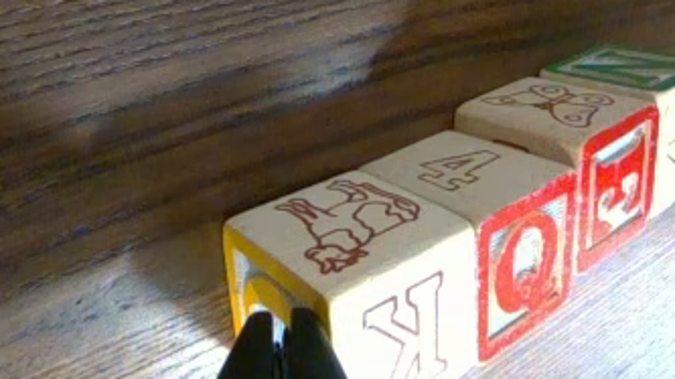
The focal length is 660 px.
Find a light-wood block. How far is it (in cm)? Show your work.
Pixel: (499, 185)
Edge pixels: (446, 133), (554, 309)
Apparent size = sqrt((554 - 446)^2 + (309 - 133)^2) = 206 px
Actual size: about 4.0 cm
Depth = focal length * actual size / apparent size = 660 * 4.0 / 206 = 12.8 cm
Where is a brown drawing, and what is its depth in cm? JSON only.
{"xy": [373, 211], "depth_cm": 11.0}
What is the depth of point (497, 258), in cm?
11.1
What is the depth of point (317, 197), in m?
0.12
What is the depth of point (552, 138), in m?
0.12
